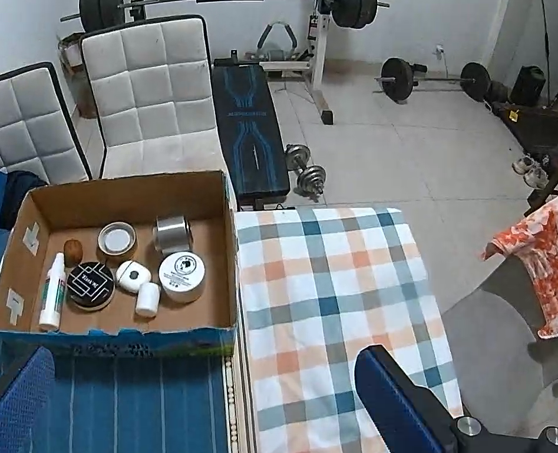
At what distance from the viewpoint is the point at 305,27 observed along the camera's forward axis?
6.398 feet

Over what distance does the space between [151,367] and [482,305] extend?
2.853 feet

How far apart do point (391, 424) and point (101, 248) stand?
523 mm

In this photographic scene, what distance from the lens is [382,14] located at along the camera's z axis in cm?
199.6

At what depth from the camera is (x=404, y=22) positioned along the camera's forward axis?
80.66 inches

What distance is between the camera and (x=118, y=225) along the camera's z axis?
540mm

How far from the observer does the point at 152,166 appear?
107.9cm

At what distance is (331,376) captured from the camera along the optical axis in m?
0.462

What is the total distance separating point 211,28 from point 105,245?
1.786m

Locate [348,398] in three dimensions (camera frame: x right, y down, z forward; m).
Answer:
(0.102, 0.227, 0.445)

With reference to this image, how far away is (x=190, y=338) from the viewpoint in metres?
0.393

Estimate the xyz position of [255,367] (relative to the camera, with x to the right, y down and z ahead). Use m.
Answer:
(-0.027, 0.189, 0.461)

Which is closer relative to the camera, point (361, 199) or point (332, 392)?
point (332, 392)

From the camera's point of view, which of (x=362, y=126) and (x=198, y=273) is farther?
(x=362, y=126)

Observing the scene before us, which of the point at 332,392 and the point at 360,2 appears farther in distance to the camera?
the point at 360,2

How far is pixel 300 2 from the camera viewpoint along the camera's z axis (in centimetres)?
182.0

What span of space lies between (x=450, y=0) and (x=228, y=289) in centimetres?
250.9

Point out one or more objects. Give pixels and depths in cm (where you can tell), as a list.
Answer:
- metal tin (172, 233): 49.9 cm
- white jar (181, 277): 48.4 cm
- brown ball (73, 250): 50.6 cm
- white spray bottle (52, 293): 45.0 cm
- open cardboard box (229, 255)
- black round tin (89, 285): 46.9 cm
